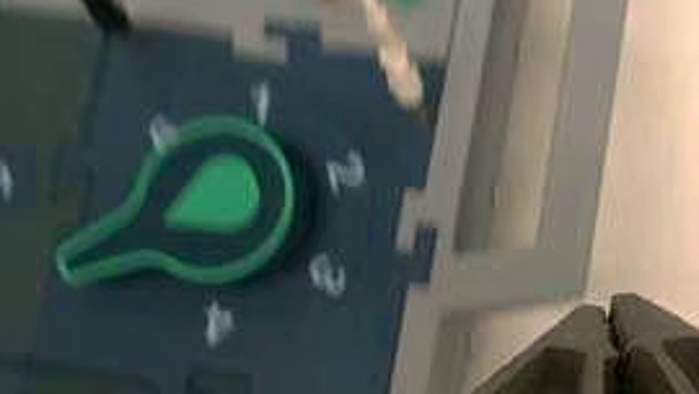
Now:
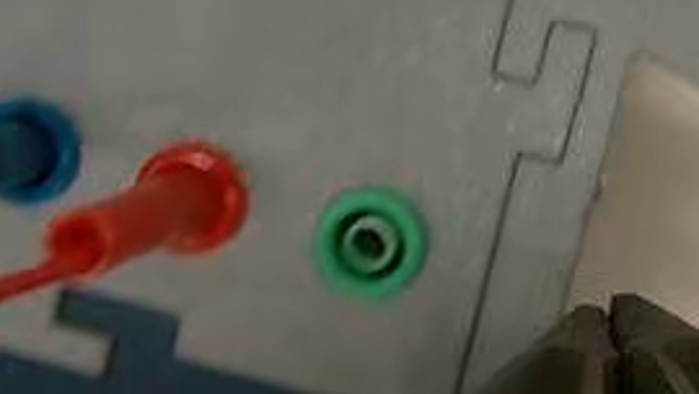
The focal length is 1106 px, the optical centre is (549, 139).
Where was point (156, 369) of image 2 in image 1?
[310, 55]
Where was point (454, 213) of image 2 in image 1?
out of view
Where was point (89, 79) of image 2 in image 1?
out of view
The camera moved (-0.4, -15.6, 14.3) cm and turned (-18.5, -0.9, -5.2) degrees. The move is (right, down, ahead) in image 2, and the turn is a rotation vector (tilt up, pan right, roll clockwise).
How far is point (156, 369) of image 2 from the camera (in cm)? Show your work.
In image 1: (310, 55)
Lens distortion: small
Corrected for the turn = (310, 55) rotated by (18.5, 0.9, 5.2) degrees = (335, -349)
Parallax in y = -349 - 369 = -718 px
Pixels from centre = -349 - 139 = -488 px
Depth = (focal length * move down - pixels from centre * move ahead) / parallax = (1106 * (-15.6) - (-488) * 14.3) / (-718) = (-17253.6 - (-6978.4)) / (-718) = -10275.2 / (-718) = 14.3 cm
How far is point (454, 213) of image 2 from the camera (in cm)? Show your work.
In image 1: out of view, so can't triangulate
Depth by eye ~ 13.6 cm
